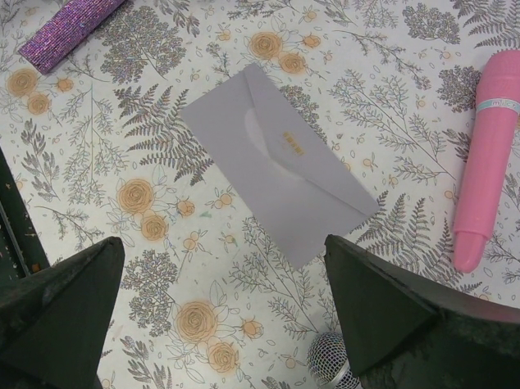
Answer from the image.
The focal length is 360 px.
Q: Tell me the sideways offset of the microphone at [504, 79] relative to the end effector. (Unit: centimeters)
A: right: 28.0
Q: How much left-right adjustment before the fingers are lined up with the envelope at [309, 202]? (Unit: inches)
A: right: 3.5
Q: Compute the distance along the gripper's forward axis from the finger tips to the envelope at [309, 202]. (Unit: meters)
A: 0.155
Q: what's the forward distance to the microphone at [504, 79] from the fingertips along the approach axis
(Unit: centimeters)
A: 23.6
